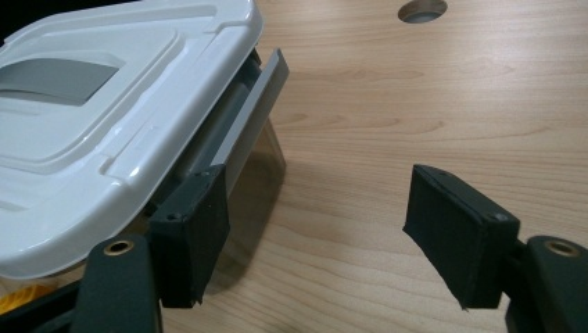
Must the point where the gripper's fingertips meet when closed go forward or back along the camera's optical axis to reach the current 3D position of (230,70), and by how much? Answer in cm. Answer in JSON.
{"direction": "forward", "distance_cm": 3.3}

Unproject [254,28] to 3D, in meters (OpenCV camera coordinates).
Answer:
(-0.020, -0.073, 0.157)

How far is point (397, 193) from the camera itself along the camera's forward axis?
0.699 ft

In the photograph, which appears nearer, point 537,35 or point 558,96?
point 558,96

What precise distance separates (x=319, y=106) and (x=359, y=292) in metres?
0.17

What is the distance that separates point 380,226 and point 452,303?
0.195 feet

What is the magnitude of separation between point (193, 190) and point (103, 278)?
0.097 feet

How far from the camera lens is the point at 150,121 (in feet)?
0.43

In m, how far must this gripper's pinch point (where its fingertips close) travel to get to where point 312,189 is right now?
0.12

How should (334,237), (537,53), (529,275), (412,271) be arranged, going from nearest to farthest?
(529,275)
(412,271)
(334,237)
(537,53)

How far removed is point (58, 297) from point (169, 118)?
0.265 feet

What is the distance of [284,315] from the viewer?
0.621 feet

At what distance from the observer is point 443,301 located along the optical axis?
6.48 inches

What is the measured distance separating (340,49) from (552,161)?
0.22 meters

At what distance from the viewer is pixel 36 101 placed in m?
0.17

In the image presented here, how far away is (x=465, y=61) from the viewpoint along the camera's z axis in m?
0.27

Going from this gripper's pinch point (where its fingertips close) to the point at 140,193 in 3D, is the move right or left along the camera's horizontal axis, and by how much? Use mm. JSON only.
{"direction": "left", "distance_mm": 69}

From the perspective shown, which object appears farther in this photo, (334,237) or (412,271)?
(334,237)

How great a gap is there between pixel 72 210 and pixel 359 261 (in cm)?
15.7

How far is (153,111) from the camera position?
13.5cm

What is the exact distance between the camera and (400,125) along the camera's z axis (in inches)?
9.72

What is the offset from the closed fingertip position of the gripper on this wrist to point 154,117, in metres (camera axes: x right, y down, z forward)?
(-0.070, -0.030, 0.020)

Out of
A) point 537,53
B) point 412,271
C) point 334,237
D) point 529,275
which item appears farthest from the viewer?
point 537,53

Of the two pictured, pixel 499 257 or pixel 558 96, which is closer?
pixel 499 257

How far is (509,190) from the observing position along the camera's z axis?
191 millimetres

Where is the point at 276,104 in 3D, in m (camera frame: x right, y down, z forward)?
(-0.016, -0.064, 0.310)

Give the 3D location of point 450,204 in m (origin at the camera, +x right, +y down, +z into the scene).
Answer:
(0.042, 0.010, 0.080)
